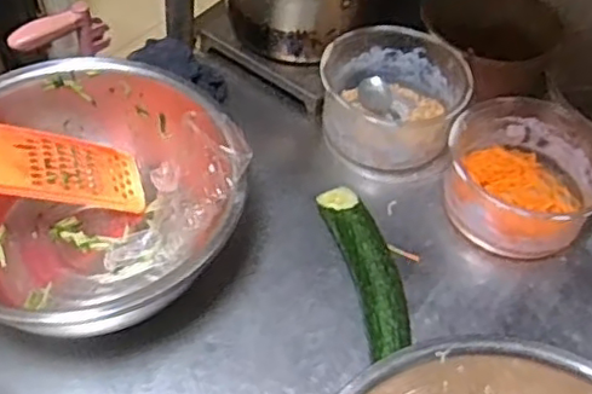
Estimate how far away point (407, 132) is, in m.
0.857
